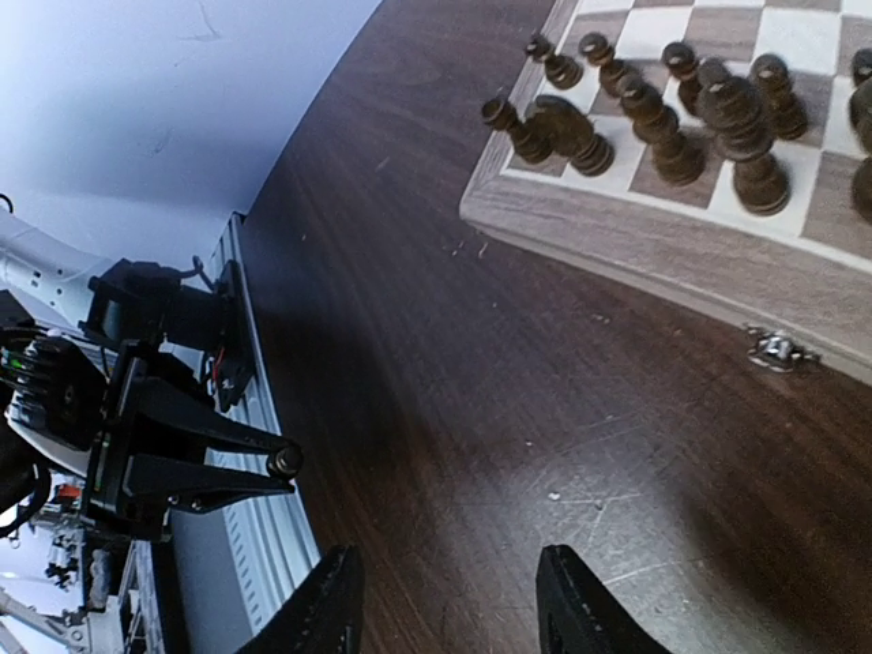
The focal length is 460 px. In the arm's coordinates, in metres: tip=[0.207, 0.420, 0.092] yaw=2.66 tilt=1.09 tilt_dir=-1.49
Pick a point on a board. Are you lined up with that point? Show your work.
Board: at (792, 271)
Spot straight below the gripper: (609, 544)
Error right in the picture ≈ 0.081 m
Error up in the picture ≈ 0.065 m
Picture right, in the arm's axes = (cos(yaw), sin(yaw)) = (cos(2.66), sin(2.66)) = (-0.886, 0.463)
Picture up, in the arm's axes = (-sin(yaw), cos(yaw)) = (-0.463, -0.886)
Move = error right · picture right + error up · picture up = 0.081 · (-0.886, 0.463) + 0.065 · (-0.463, -0.886) = (-0.102, -0.020) m
Goal = tip + move = (0.207, 0.420) + (-0.102, -0.020) = (0.105, 0.400) m
Length of the move = √((-0.102)² + (-0.020)²) = 0.104 m
Lined up (within 0.02 m)? 0.104 ≥ 0.02, so no
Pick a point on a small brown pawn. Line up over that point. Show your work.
Small brown pawn: at (564, 71)
Spot straight below the gripper: (609, 544)
Error right in the picture ≈ 0.034 m (as if seen from straight overhead; perspective puts the point's pixel left of the landing spot)
Error up in the picture ≈ 0.177 m
Picture right, in the arm's axes = (cos(yaw), sin(yaw)) = (cos(2.66), sin(2.66)) = (-0.886, 0.463)
Picture up, in the arm's axes = (-sin(yaw), cos(yaw)) = (-0.463, -0.886)
Move = error right · picture right + error up · picture up = 0.034 · (-0.886, 0.463) + 0.177 · (-0.463, -0.886) = (-0.112, -0.141) m
Goal = tip + move = (0.207, 0.420) + (-0.112, -0.141) = (0.095, 0.279) m
Length of the move = √((-0.112)² + (-0.141)²) = 0.180 m
Lined up before the move (within 0.02 m)? 0.180 ≥ 0.02, so no
